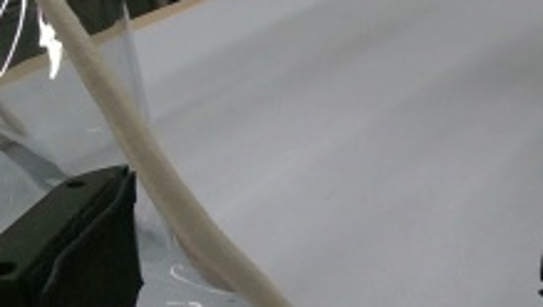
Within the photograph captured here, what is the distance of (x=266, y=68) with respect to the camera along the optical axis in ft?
1.24

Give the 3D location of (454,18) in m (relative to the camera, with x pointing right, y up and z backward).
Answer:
(0.139, 0.102, -0.408)

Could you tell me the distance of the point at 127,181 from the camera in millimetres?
96

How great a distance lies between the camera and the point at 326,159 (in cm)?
27.4

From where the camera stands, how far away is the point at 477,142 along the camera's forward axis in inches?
10.49

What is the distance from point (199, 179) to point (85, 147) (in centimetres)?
8.7

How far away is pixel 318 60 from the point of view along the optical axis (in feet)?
1.23

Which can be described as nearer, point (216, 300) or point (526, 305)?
point (526, 305)

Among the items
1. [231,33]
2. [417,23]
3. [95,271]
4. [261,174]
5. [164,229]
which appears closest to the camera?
[95,271]

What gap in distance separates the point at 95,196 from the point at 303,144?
8.13 inches

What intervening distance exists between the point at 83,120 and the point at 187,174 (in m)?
0.11

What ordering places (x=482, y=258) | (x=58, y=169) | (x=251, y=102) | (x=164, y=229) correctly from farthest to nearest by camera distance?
(x=251, y=102)
(x=58, y=169)
(x=164, y=229)
(x=482, y=258)

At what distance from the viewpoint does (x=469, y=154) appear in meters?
0.26

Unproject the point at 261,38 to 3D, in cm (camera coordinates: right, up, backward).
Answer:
(-0.7, 8.9, -42.7)

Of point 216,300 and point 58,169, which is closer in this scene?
point 216,300

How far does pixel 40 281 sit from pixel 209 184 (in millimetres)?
202

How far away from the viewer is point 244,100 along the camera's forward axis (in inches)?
13.48

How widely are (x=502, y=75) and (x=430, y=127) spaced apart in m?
0.07

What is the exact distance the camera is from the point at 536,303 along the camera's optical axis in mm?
178

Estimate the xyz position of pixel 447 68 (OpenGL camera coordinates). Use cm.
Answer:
(11.2, 5.4, -34.1)

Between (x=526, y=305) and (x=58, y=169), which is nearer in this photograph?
(x=526, y=305)

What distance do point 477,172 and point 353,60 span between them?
147mm

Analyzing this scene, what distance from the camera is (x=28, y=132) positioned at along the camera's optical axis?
350 millimetres
